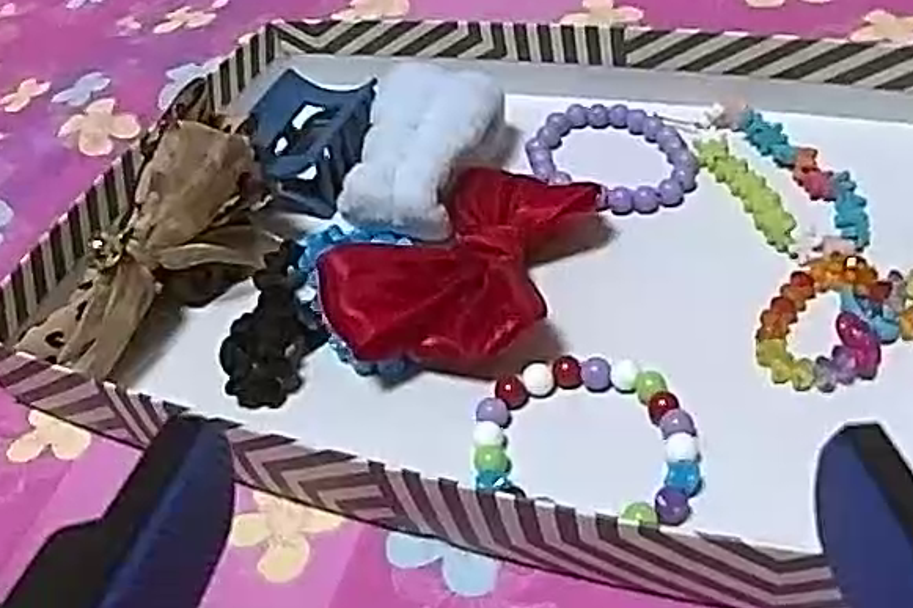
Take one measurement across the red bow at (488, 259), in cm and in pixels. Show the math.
Physical size ≈ 10.2 cm
Edge pixels: (346, 343), (602, 192)
Size in pixels = √((602 - 346)² + (343 - 192)²) = 297 px
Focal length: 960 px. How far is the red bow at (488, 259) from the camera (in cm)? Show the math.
Depth = focal length · physical size / size in pixels = 960 · 10.2 / 297 = 33.0 cm
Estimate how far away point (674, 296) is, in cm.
31.9
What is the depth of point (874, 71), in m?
0.36
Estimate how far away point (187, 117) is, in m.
0.35
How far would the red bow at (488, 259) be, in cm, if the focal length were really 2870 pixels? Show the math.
Depth = focal length · physical size / size in pixels = 2870 · 10.2 / 297 = 98.6 cm
